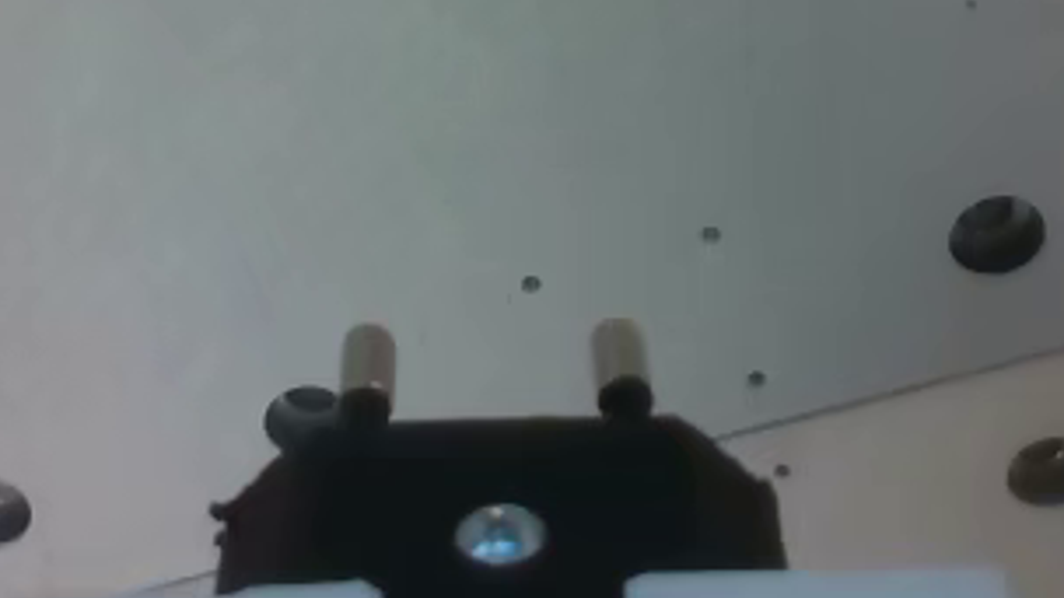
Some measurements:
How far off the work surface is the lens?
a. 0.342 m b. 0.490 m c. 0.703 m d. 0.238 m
a
